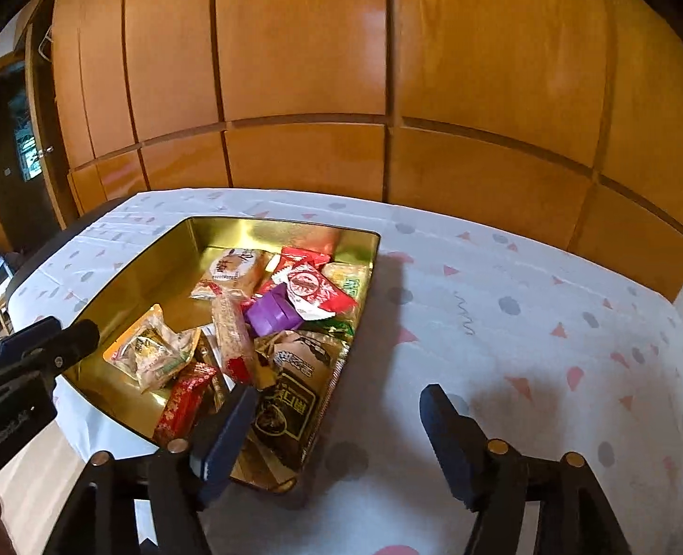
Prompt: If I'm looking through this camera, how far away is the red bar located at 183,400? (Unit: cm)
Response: It's 18.0 cm away.

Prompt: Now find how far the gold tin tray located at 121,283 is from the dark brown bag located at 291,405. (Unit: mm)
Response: About 261 mm, straight-line.

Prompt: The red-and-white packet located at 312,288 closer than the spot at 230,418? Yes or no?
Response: no

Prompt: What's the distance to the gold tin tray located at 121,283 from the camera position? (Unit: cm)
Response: Maybe 27.2 cm.

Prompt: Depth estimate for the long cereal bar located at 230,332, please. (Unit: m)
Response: Maybe 0.216 m.

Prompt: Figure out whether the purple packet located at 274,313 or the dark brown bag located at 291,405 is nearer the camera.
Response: The dark brown bag, by the look of it.

